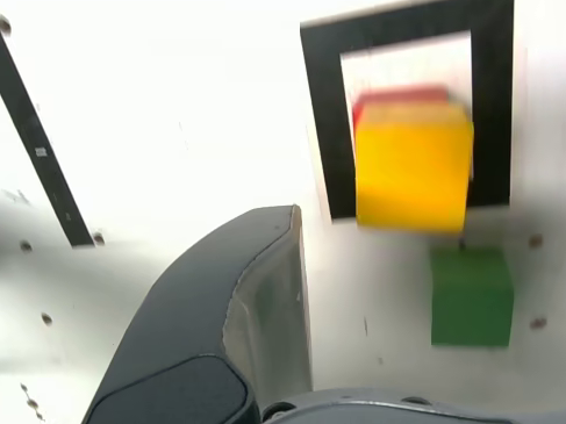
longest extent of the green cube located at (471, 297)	5.7 cm
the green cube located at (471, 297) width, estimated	4.0 cm
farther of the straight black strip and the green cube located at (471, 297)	the straight black strip
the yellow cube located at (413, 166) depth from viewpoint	16.3 cm
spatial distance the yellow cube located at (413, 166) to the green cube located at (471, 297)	9.7 cm
